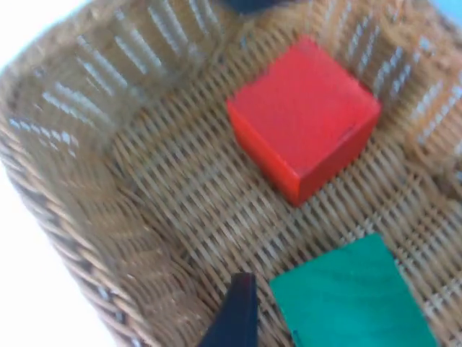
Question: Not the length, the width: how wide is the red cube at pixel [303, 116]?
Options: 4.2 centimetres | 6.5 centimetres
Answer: 6.5 centimetres

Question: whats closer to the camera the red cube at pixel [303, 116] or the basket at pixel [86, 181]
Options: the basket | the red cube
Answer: the red cube

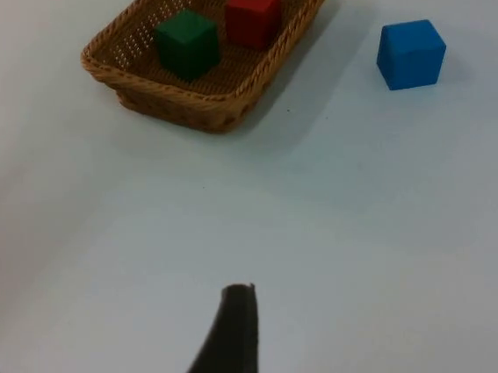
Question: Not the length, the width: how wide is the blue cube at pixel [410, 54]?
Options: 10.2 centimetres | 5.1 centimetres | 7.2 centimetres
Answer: 7.2 centimetres

